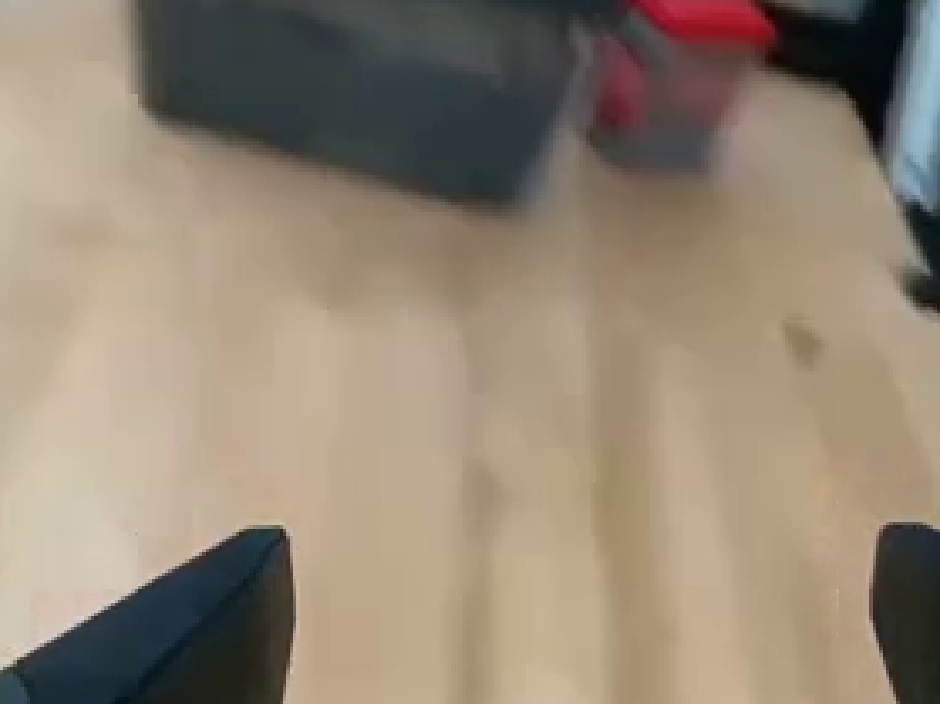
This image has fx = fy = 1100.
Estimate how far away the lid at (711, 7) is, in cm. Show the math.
Physical span ~ 6.5 cm
Edge pixels: (629, 0), (763, 13)
Span in the image = sqrt((763 - 629)**2 + (13 - 0)**2) = 135 px
Distance from the camera = focal length * physical span / span in the image = 1100 * 6.5 / 135 = 53.0 cm
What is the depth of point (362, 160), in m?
0.47
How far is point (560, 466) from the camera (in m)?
0.39
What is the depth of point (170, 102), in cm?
45.7
